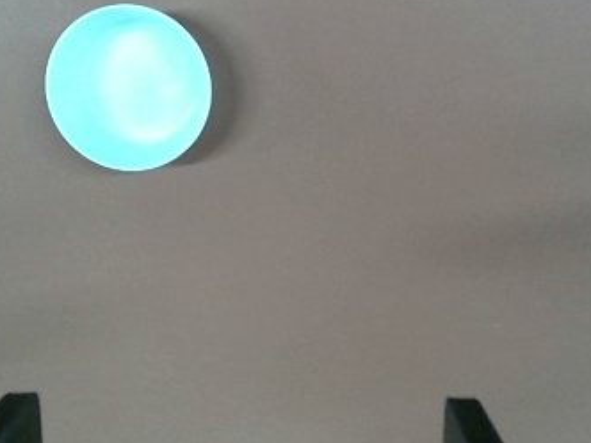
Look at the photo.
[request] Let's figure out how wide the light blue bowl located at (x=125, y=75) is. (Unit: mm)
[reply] roughly 123 mm
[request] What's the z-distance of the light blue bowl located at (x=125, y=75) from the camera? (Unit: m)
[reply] roughly 0.529 m
